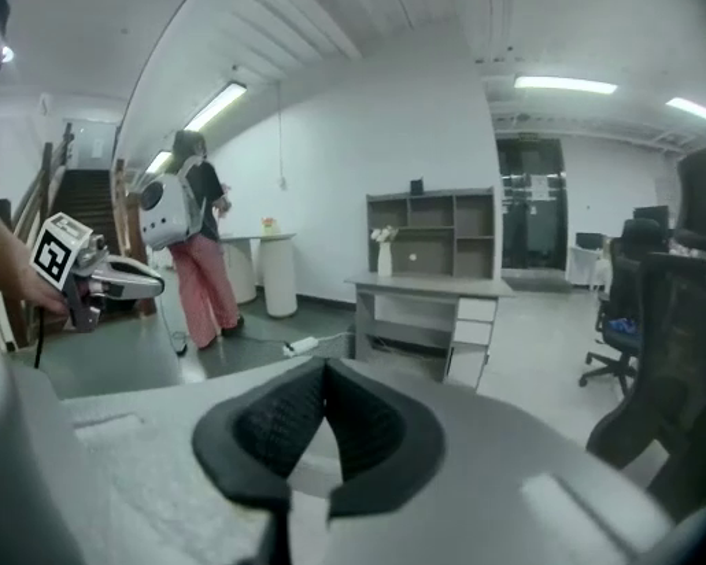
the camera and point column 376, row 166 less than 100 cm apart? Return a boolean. false
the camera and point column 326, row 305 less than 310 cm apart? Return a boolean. true
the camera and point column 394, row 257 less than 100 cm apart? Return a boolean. false
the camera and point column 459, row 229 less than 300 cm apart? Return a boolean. true
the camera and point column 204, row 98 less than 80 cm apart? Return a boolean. false
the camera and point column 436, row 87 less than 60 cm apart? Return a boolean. false
